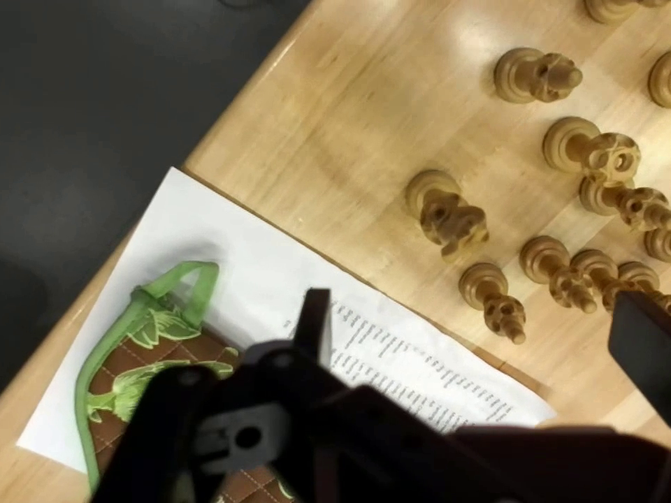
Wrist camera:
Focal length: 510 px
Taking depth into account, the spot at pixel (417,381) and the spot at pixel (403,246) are 9.0 cm apart.
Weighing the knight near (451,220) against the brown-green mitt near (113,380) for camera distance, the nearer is the knight.
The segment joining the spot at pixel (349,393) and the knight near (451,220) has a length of 14.4 cm.
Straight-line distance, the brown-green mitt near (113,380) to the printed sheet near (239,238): 10.6 cm.
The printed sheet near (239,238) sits 30.0 cm from the camera.
